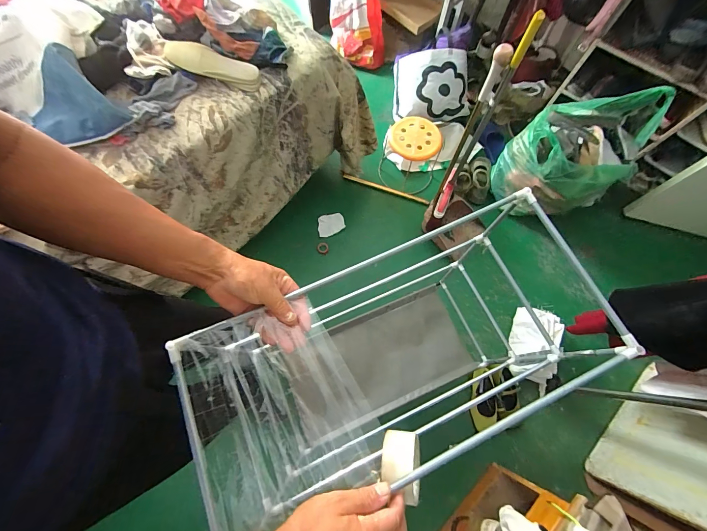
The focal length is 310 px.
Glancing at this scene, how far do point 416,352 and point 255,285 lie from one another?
650 mm

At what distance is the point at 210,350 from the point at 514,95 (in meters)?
1.948

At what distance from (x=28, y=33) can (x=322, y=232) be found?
1.045 meters

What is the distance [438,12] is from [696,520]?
7.507 feet

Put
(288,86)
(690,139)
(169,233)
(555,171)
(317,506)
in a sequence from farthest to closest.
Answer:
(690,139) → (555,171) → (288,86) → (169,233) → (317,506)

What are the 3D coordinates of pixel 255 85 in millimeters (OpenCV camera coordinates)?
(-277, -511, 881)

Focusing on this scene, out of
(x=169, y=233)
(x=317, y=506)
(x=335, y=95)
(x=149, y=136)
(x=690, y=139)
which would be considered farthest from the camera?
(x=690, y=139)

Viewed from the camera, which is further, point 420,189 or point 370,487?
point 420,189

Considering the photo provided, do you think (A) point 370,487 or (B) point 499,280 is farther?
(B) point 499,280

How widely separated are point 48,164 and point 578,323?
1349 mm

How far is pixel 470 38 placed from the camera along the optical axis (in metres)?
1.562

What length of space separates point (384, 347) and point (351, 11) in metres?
1.836

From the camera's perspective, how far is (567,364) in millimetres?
1303

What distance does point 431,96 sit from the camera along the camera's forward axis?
4.977 ft

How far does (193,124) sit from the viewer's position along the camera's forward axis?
842 millimetres

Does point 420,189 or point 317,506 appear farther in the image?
point 420,189

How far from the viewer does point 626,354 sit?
42.0 centimetres

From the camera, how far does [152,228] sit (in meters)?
0.356

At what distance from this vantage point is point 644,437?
1113 millimetres

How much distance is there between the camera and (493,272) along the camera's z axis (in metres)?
1.428

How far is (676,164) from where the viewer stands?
1474mm

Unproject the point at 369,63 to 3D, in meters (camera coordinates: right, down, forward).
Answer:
(0.099, -1.224, 1.881)

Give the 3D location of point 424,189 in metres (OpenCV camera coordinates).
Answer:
(0.371, -0.397, 1.615)
